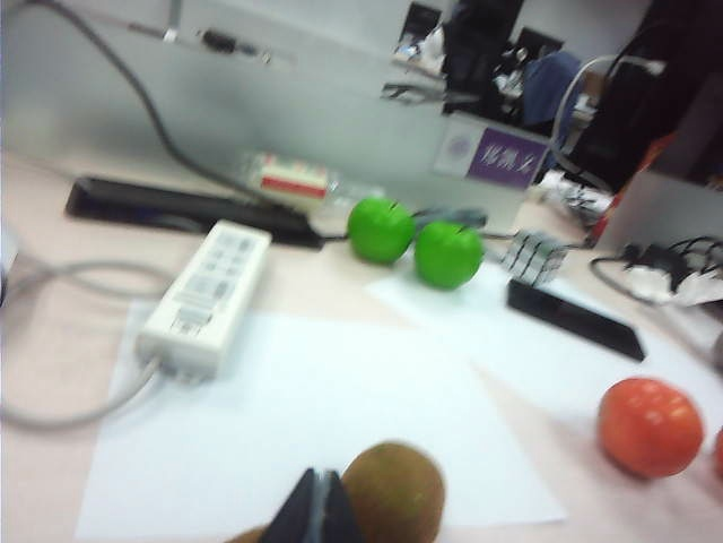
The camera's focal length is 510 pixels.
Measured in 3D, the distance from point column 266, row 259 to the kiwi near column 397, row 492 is 332 mm.
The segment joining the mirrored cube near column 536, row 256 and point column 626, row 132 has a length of 530 mm.
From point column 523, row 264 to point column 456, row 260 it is 187 mm.
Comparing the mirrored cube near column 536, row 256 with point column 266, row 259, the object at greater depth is the mirrored cube near column 536, row 256.
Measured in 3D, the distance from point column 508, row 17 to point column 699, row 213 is 1626 mm.
